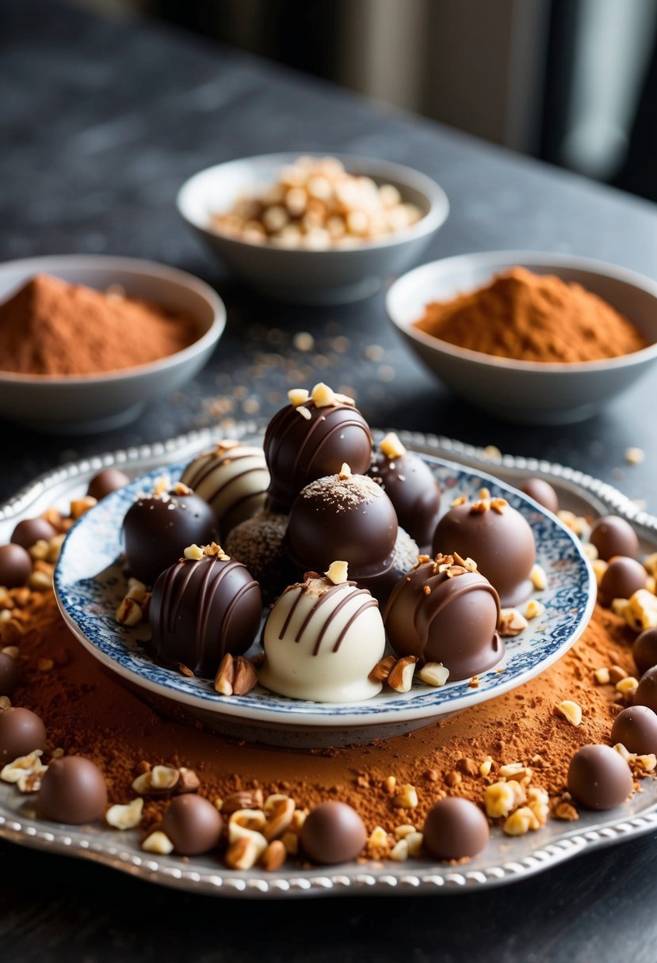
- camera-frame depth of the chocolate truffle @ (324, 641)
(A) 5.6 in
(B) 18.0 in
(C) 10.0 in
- B
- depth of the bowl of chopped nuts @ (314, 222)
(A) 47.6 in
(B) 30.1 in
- B
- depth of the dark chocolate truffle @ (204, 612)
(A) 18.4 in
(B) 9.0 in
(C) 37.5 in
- A
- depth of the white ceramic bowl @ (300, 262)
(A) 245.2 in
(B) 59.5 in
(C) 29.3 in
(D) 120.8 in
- C
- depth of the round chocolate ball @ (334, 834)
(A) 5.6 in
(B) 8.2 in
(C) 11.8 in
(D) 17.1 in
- D
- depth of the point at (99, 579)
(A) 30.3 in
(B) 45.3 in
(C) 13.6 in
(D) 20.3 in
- D
